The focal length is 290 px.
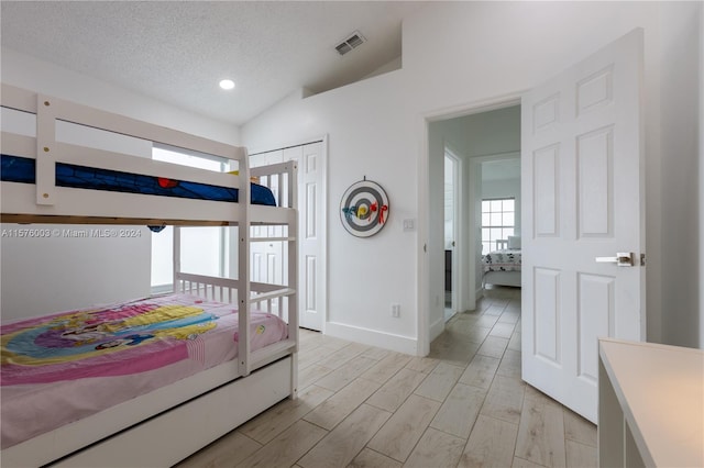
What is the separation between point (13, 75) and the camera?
2287 millimetres

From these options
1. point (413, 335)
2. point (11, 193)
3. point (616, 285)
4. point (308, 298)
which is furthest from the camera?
point (308, 298)

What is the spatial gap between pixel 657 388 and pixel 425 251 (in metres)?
1.97

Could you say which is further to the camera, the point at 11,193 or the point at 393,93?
the point at 393,93

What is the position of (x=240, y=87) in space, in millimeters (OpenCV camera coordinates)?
(-1212, -1594, 3184)

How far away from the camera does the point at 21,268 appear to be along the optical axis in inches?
90.4

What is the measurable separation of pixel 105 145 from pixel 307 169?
1.87 m

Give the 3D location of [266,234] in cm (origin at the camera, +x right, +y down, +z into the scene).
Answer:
(-108, 1, 371)

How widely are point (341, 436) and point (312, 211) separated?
222cm

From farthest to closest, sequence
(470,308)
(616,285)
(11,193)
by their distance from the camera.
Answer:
1. (470,308)
2. (616,285)
3. (11,193)

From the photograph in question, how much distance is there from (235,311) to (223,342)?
1.38 feet

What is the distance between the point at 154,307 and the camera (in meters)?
1.99

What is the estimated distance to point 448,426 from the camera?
1.57 m

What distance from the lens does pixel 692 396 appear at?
0.55 m

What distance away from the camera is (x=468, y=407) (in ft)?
5.76

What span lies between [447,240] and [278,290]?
3.30 m

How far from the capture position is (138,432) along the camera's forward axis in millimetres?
1181

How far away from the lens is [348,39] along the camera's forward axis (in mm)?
2727

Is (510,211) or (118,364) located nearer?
(118,364)

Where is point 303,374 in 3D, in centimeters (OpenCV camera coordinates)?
(-37, 105, 219)

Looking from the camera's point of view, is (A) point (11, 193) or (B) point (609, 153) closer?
(A) point (11, 193)

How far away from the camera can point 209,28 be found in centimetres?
240

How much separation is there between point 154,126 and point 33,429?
3.68 feet
